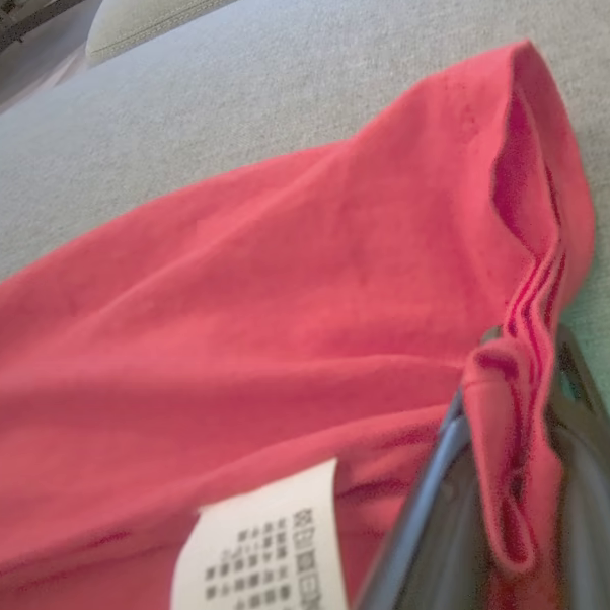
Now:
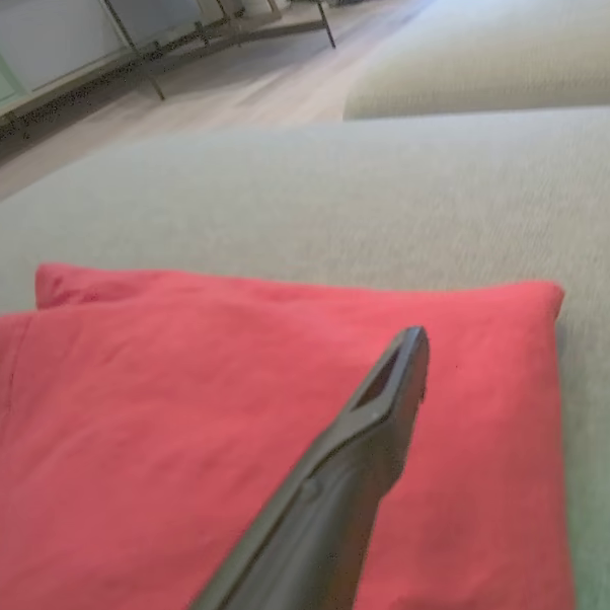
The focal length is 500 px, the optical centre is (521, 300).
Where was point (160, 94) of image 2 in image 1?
out of view
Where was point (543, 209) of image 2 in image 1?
[206, 109]
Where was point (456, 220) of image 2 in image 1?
[108, 161]
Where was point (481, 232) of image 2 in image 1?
[133, 165]
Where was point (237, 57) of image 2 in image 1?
[21, 54]
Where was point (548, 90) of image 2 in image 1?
out of view
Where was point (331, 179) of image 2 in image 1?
out of view
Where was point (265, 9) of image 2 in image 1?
out of view
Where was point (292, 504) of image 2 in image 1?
on the gripper
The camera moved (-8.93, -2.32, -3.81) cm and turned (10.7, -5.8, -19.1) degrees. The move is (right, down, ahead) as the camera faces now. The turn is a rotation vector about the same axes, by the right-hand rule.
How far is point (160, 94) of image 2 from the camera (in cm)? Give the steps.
In image 1: out of view, so can't triangulate
Depth ≈ 194.5 cm
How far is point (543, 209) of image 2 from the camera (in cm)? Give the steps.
In image 1: (206, 109)
Lens distortion: small
Corrected for the turn = (206, 109) rotated by (-10.7, 5.8, 19.1) degrees = (344, 142)
Shift in x = 344 − 543 = -199 px
Pixels from centre = 344 − 521 = -177 px
Depth = (focal length × move right − pixels from centre × move ahead) ÷ shift = (500 × (-8.93) − (-177) × (-3.81)) ÷ (-199) = (-4465 − 674.37) ÷ (-199) = -5139.37 ÷ (-199) = 25.8 cm
